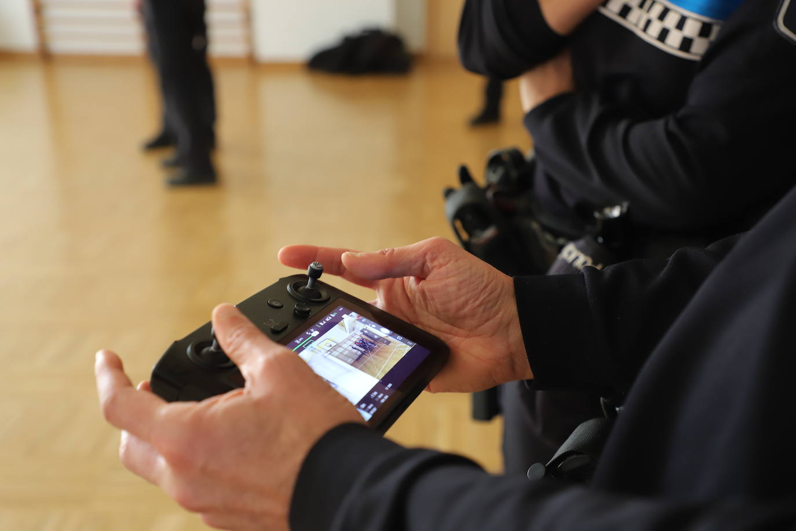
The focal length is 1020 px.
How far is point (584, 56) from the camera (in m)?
1.82
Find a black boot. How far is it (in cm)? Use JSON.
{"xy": [193, 177], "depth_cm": 413.7}
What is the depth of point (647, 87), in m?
1.76
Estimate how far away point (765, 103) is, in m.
1.61
